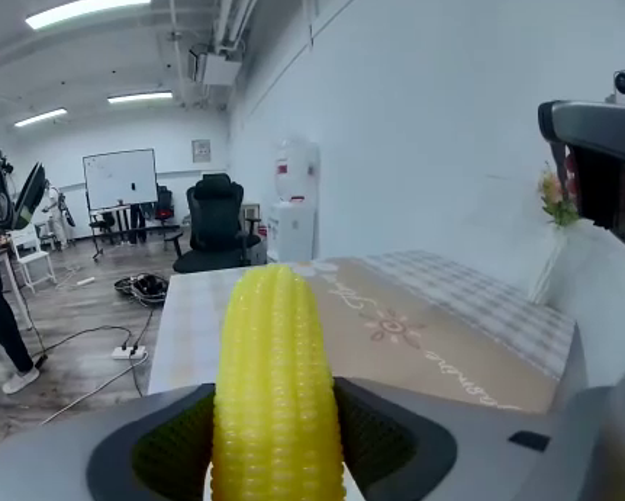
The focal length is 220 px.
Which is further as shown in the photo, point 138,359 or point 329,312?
point 138,359

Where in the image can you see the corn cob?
[277,452]

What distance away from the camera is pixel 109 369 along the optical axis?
35.74 inches

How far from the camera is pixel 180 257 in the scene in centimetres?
164.1

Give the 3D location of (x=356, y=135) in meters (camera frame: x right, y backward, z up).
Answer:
(0.269, -1.259, 0.672)

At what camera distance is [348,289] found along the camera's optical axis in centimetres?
49.4

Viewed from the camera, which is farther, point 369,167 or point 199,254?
point 199,254

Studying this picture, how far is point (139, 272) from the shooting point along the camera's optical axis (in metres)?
2.393

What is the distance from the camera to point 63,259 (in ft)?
8.296

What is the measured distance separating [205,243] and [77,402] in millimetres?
1612

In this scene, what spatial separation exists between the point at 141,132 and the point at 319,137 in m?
4.932

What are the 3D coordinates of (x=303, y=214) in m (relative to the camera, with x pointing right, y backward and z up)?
(-0.062, -1.658, 0.273)

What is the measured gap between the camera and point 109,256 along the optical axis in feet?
9.435

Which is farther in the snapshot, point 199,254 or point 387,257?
point 199,254

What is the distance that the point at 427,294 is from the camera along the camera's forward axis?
502 mm

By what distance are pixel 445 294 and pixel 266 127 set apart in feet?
9.087

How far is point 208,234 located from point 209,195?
360 mm

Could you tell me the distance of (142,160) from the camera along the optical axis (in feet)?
9.606
